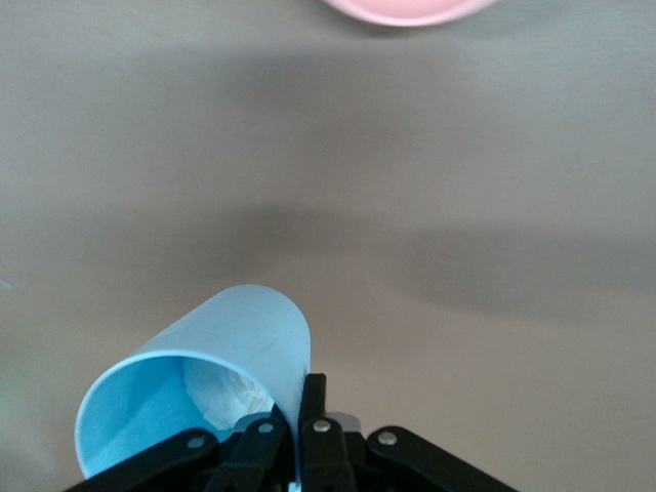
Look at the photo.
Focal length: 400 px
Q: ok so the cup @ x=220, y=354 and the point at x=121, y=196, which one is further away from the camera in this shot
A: The point at x=121, y=196
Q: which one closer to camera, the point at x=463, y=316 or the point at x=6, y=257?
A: The point at x=463, y=316
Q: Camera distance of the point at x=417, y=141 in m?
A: ~0.264 m
